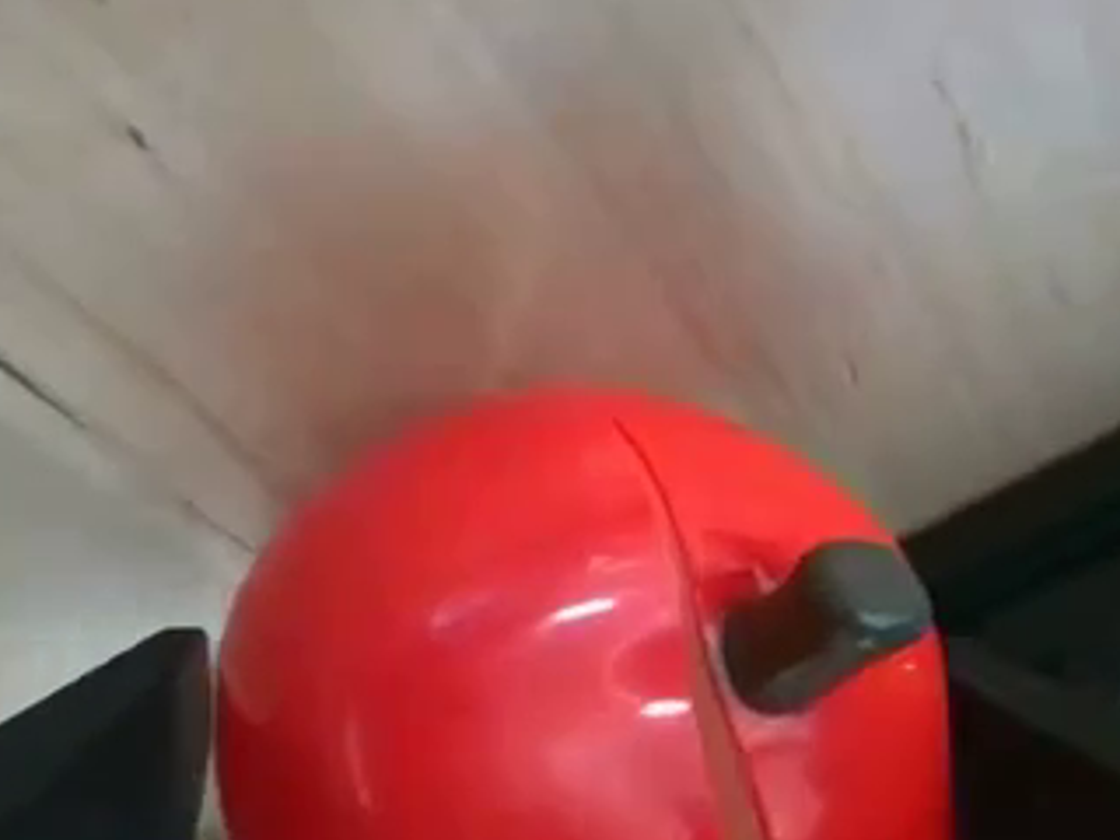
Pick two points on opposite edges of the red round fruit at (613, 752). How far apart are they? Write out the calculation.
Actual size ≈ 5.6 cm
Edges: (218, 752), (950, 752)
Apparent size = 950 - 218 = 732 px
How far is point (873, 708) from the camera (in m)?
0.081
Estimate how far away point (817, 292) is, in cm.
10.3
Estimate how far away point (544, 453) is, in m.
0.083
